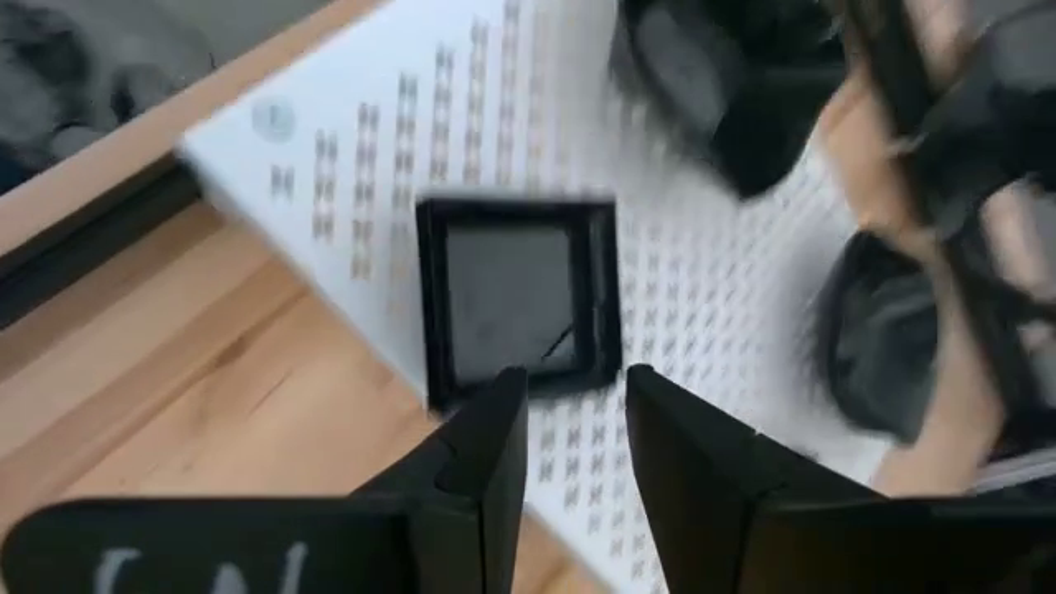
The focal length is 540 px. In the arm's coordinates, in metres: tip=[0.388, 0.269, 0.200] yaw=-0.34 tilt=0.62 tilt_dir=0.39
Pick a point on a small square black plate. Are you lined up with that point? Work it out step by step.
Small square black plate: pixel (515, 297)
Spot straight below the gripper: (374, 355)
Gap right in the image ≈ 0.009 m
Gap up in the image ≈ 0.022 m
Image right, in the arm's axes = (cos(yaw), sin(yaw)) = (cos(-0.34), sin(-0.34)) = (0.943, -0.333)
Image up, in the arm's axes = (-sin(yaw), cos(yaw)) = (0.333, 0.943)
Move = gap right × image right + gap up × image up = 0.009 × (0.943, -0.333) + 0.022 × (0.333, 0.943) = (0.016, 0.018) m
Goal = tip + move = (0.388, 0.269) + (0.016, 0.018) = (0.404, 0.287) m
Distance to move = √(0.016² + 0.018²) = 0.024 m
Lined up (within 0.02 m)? 0.024 ≥ 0.02, so no
